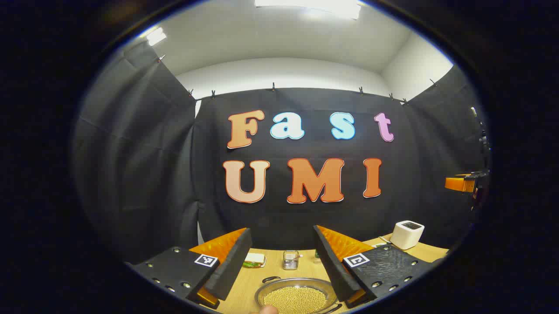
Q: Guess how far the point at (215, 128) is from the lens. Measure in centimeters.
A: 90.7 cm
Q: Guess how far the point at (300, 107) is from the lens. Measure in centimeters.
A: 88.8 cm
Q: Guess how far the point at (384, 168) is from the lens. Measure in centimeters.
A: 76.0 cm
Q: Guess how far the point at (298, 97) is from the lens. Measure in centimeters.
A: 90.2 cm
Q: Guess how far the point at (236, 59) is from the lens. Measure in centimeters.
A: 129.4 cm
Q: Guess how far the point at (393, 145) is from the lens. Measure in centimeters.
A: 77.5 cm
